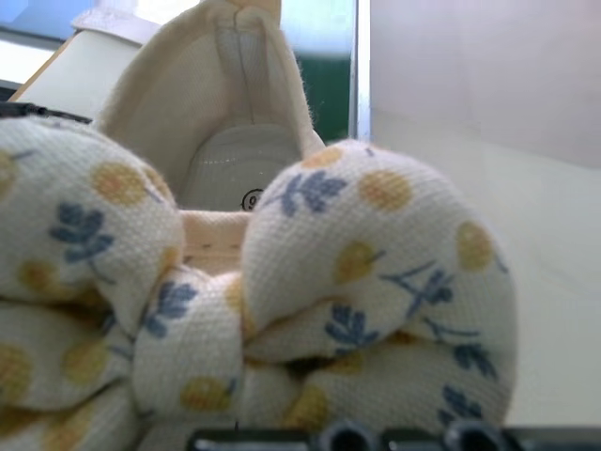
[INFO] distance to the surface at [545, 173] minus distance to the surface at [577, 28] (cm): -6.7
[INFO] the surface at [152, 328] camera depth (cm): 6.0
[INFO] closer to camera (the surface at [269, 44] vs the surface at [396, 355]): surface at [396, 355]
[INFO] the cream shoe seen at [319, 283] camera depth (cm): 5.8
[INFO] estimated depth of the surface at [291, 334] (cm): 6.2
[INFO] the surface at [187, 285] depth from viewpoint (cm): 6.4
